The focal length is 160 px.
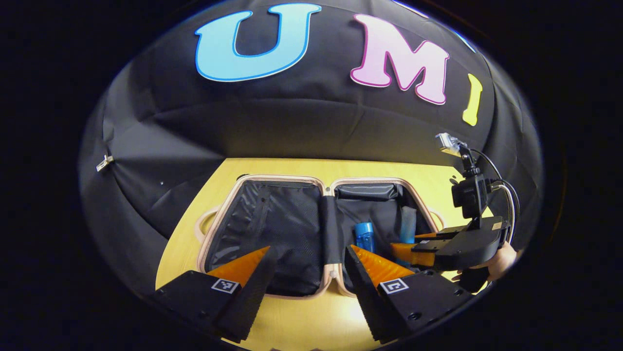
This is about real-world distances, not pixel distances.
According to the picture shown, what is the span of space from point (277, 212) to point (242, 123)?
1.028 ft

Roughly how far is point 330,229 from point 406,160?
50.7cm

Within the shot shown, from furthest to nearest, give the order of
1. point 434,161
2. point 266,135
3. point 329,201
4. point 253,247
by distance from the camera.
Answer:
point 434,161 > point 266,135 > point 329,201 > point 253,247

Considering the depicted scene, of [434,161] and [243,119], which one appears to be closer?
[243,119]

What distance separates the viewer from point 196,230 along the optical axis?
0.967 feet

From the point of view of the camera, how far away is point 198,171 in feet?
1.763

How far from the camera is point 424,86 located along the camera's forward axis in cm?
30.7

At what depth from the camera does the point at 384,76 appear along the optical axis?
0.302m

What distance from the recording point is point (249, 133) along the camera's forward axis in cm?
45.0

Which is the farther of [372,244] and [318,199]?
[318,199]

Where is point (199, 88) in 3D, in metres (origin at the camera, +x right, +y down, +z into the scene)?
(-0.318, -0.281, 0.272)

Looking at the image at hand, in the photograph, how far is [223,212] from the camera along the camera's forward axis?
0.966 ft

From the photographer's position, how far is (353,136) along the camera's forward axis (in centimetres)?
47.5

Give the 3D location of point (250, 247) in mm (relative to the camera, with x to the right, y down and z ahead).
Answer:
(-126, 153, 265)

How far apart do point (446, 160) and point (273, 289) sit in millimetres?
875

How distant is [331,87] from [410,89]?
0.790 ft

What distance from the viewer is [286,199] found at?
360 mm
